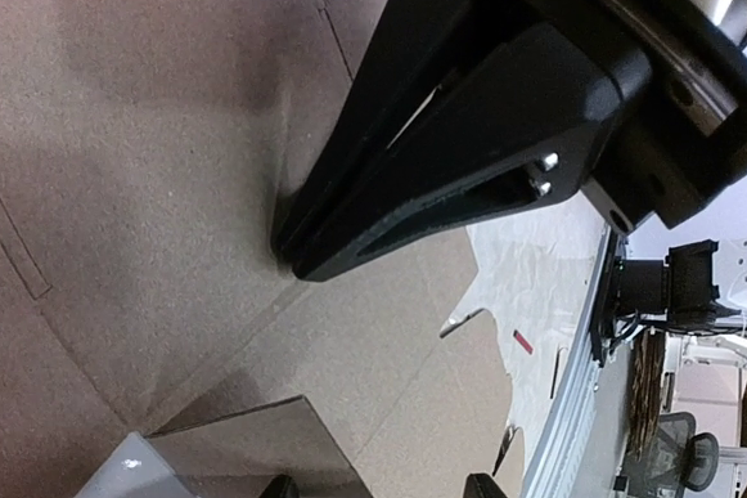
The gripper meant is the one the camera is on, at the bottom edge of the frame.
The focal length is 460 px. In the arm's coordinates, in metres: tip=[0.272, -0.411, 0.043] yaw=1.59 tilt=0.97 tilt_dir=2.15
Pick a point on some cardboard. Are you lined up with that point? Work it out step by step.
Cardboard: at (130, 153)
Where the gripper would land if lowered vertically: (379, 494)
Error right in the image: about -0.041 m
Error up in the image: about 0.076 m
Image right, in the arm's axes = (cos(yaw), sin(yaw)) = (cos(1.59), sin(1.59)) = (-0.019, 1.000)
Image up, in the arm's axes = (-sin(yaw), cos(yaw)) = (-1.000, -0.019)
Move = error right * image right + error up * image up = -0.041 * (-0.019, 1.000) + 0.076 * (-1.000, -0.019) = (-0.075, -0.042) m
New position = tip + move = (0.272, -0.411) + (-0.075, -0.042) = (0.197, -0.453) m
Length of the move = sqrt((-0.075)^2 + (-0.042)^2) = 0.086 m
Lined up (within 0.02 m)? 0.086 >= 0.02, so no
